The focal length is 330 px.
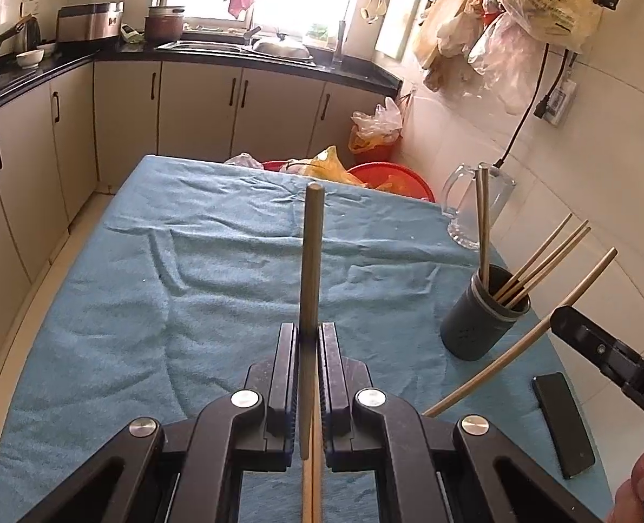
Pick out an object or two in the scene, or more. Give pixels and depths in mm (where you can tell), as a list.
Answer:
- black phone [563,424]: 318 mm
- blue cloth [214,298]: 354 mm
- wooden chopstick [310,260]
- dark grey chopstick holder [482,319]: 343 mm

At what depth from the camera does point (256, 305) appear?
0.364 meters

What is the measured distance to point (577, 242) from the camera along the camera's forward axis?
0.321 m

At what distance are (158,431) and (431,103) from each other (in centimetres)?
128.0

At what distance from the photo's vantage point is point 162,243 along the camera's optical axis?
391mm

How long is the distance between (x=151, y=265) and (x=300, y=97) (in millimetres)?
1230

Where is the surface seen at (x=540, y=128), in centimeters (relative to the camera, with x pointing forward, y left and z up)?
(60.9, -51.5, 30.2)

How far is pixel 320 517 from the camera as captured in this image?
0.211 m

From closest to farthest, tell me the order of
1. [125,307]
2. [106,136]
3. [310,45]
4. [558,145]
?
[125,307] < [558,145] < [106,136] < [310,45]

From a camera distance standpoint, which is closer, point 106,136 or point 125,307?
point 125,307

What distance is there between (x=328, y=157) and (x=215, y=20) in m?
1.416

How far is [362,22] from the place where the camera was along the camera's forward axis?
1.507m

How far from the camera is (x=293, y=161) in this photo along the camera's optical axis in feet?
3.192

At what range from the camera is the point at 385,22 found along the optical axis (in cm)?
139.7

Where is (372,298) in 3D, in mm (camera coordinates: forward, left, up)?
(423, -65, -48)

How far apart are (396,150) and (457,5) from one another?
2.267ft

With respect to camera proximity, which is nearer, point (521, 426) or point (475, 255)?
point (521, 426)

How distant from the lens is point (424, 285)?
18.59 inches
